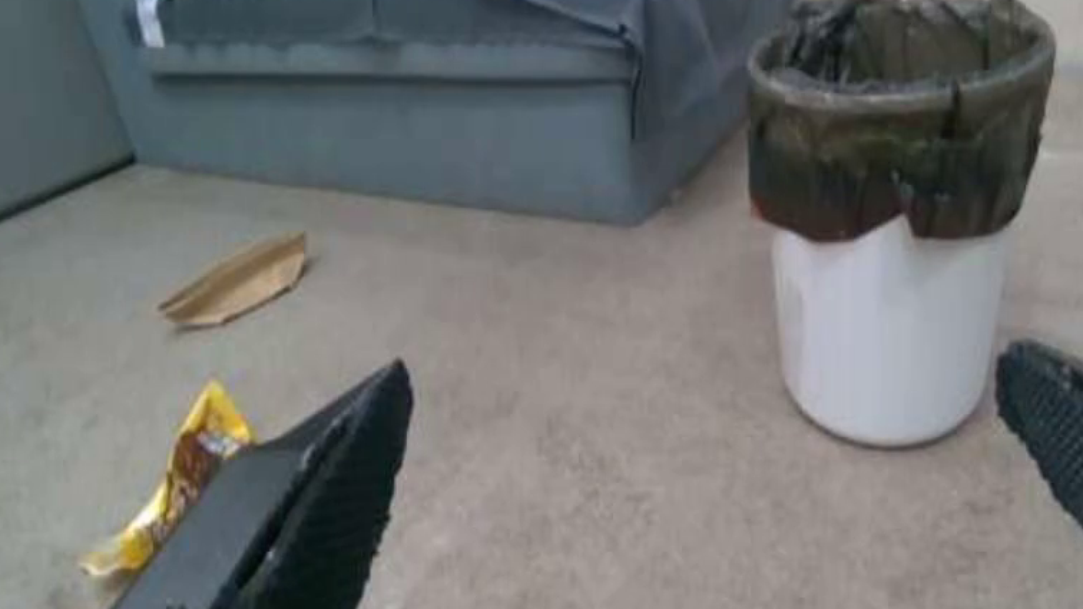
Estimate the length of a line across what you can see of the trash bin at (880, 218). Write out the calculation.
Physical span ≈ 20.1 cm
Endpoints: (760, 214), (1009, 223)
Span in pixels = √((1009 − 760)² + (223 − 214)²) = 249 px
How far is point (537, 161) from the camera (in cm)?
108.4
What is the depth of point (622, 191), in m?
1.04
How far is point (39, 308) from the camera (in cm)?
105.4
